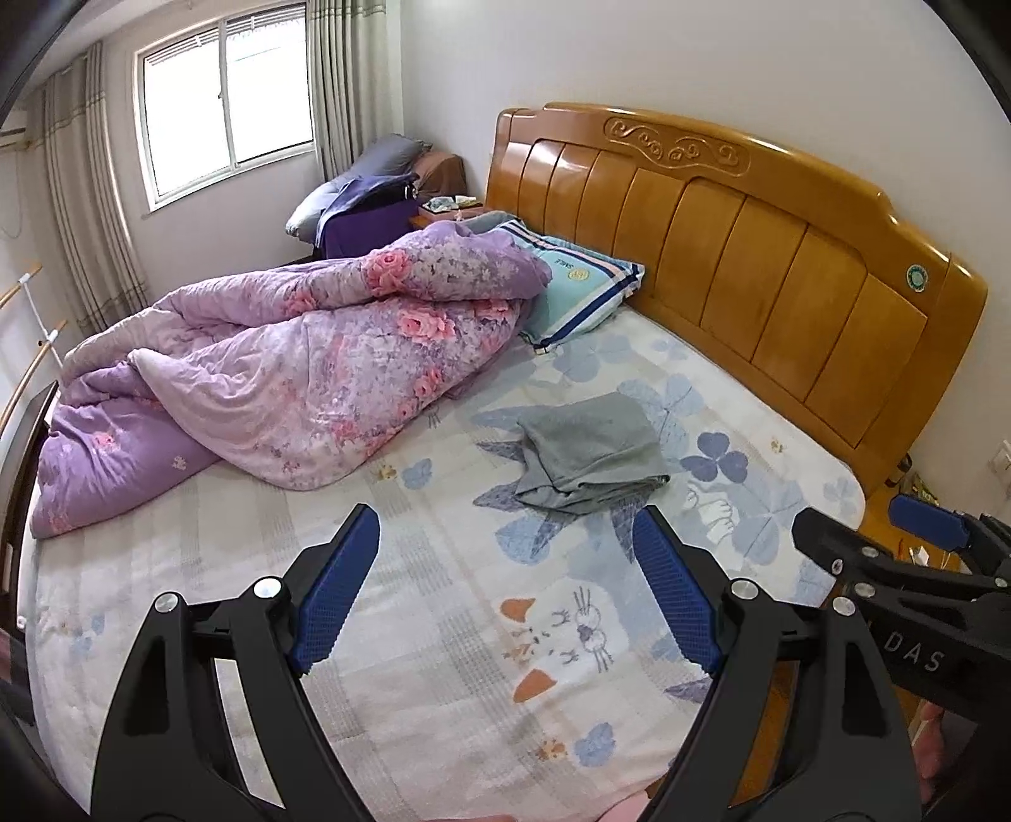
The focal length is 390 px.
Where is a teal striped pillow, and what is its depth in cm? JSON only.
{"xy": [582, 298], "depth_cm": 96.8}
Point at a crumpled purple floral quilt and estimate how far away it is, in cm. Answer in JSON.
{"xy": [285, 380], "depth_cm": 68.2}
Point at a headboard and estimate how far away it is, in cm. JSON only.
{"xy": [759, 266], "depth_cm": 69.3}
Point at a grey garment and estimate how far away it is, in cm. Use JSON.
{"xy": [591, 453], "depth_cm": 64.9}
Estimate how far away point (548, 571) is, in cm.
53.7
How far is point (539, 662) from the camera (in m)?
0.44
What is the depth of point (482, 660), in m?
0.44
